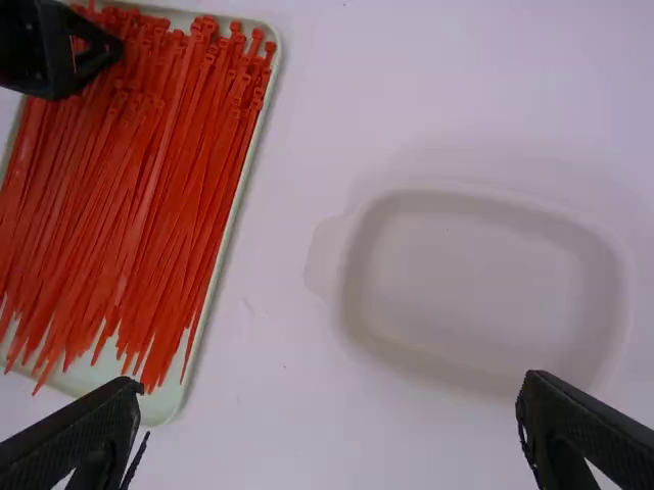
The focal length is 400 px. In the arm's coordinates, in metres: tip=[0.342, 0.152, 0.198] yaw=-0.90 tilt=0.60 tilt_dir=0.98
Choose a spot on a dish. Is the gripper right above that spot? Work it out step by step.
Dish: pixel (480, 286)
Going straight down, the gripper lands at: (392, 325)
Offset right in the image ≈ 0.068 m
Offset up in the image ≈ 0.030 m
Image right, in the arm's axes = (cos(yaw), sin(yaw)) = (cos(-0.90), sin(-0.90)) = (0.622, -0.783)
Image up, in the arm's axes = (-sin(yaw), cos(yaw)) = (0.783, 0.622)
Move = offset right × image right + offset up × image up = 0.068 × (0.622, -0.783) + 0.030 × (0.783, 0.622) = (0.066, -0.035) m
New position = tip + move = (0.342, 0.152) + (0.066, -0.035) = (0.408, 0.117) m
Length of the move = √(0.066² + (-0.035)²) = 0.075 m
Lined up (within 0.02 m)? 0.075 ≥ 0.02, so no
